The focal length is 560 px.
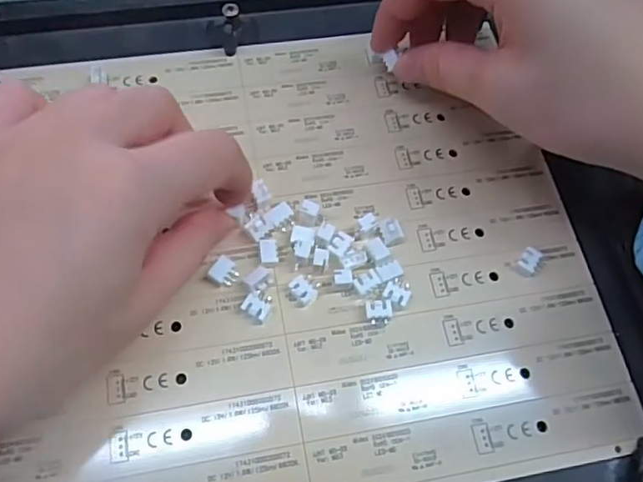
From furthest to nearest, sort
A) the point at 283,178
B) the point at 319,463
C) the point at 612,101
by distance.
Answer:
the point at 283,178
the point at 319,463
the point at 612,101

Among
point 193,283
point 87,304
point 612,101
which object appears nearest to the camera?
point 87,304

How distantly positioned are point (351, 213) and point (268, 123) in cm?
5.8

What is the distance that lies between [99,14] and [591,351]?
26.8 centimetres

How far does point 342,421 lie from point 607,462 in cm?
10.0

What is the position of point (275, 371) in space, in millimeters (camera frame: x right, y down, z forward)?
(-18, 50, 214)

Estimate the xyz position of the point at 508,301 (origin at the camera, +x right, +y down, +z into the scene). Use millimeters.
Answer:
(77, 25, 234)

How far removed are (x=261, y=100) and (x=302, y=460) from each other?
15.8 cm

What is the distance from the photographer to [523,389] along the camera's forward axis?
0.22 meters

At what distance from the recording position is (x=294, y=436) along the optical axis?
0.20 meters

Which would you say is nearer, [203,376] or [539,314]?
[203,376]

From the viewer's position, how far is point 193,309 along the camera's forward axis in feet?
0.72

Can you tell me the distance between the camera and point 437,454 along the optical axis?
8.19 inches

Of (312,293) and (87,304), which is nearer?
(87,304)

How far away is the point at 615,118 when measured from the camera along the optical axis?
0.18 m

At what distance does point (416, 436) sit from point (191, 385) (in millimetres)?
86

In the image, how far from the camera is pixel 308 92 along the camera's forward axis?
26.6 centimetres

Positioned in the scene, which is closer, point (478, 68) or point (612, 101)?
point (612, 101)

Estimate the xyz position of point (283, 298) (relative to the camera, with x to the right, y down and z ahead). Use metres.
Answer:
(-0.015, 0.023, 0.225)

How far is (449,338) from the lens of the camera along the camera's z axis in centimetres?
22.6

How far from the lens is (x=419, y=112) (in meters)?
0.27

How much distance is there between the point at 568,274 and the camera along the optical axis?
0.789 feet
